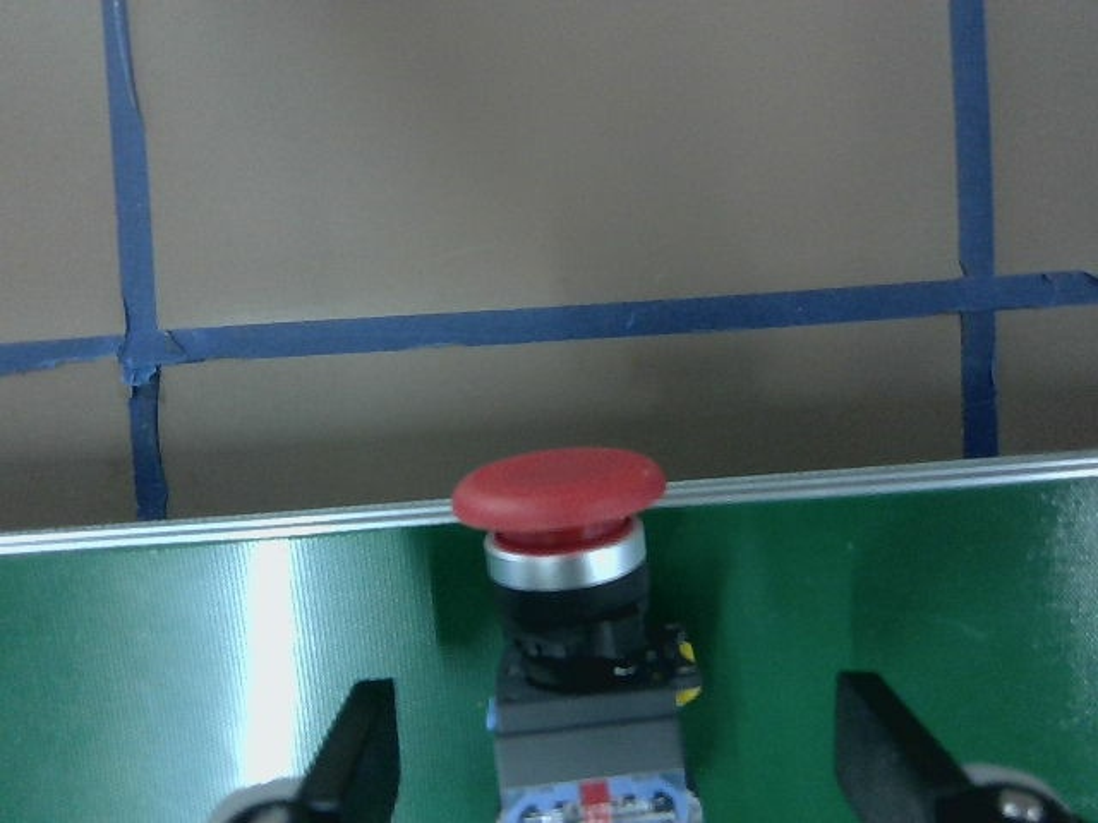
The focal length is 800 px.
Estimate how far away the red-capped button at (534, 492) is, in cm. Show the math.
Real size ≈ 4.0 cm
Endpoints: (455, 492), (663, 492)
Size in the image = 663 - 455 = 208 px
Depth = focal length * real size / size in the image = 800 * 4.0 / 208 = 15.4 cm
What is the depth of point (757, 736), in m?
0.170
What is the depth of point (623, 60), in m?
0.229
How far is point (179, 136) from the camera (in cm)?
23.3
